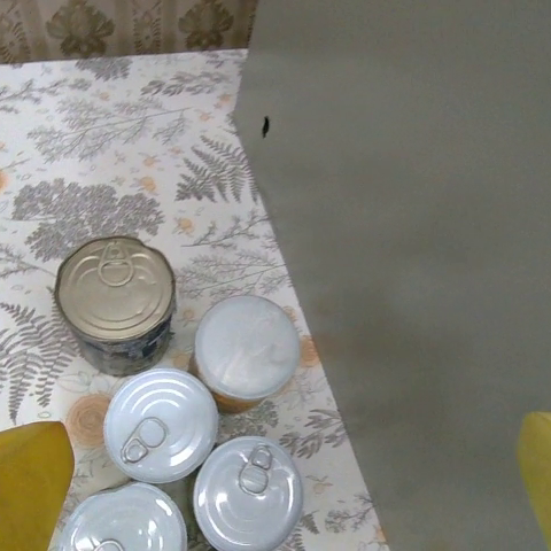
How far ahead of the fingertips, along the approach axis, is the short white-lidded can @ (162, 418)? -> 16.1 centimeters
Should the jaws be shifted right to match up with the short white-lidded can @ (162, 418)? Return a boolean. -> false
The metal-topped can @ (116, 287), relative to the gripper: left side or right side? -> left
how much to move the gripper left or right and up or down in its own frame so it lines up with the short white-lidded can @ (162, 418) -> 8.6 centimeters left, 14.8 centimeters down
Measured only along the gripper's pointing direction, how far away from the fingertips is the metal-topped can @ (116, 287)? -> 18.6 centimeters
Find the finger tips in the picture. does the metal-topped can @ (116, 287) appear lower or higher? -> higher
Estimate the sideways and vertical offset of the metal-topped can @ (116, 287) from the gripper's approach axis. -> 11.1 centimeters left, 6.0 centimeters down
